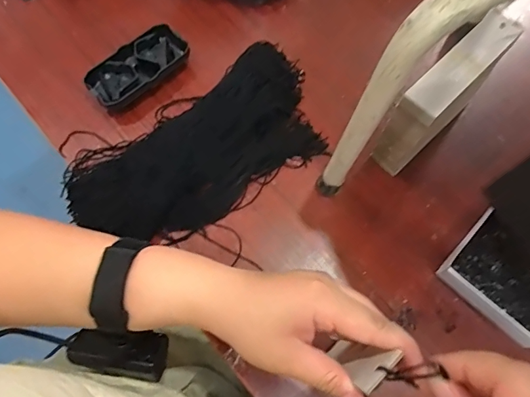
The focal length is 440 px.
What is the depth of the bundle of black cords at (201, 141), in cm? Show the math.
Edge pixels: (71, 216), (304, 75)
Actual span: about 26.8 cm
Apparent span = sqrt((304 - 71)^2 + (216 - 75)^2) = 272 px
Depth = focal length * actual span / apparent span = 440 * 26.8 / 272 = 43.4 cm
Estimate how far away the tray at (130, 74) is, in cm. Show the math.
Edge pixels: (96, 99), (179, 36)
Actual span: about 11.0 cm
Apparent span = sqrt((179 - 96)^2 + (99 - 36)^2) = 104 px
Depth = focal length * actual span / apparent span = 440 * 11.0 / 104 = 46.5 cm
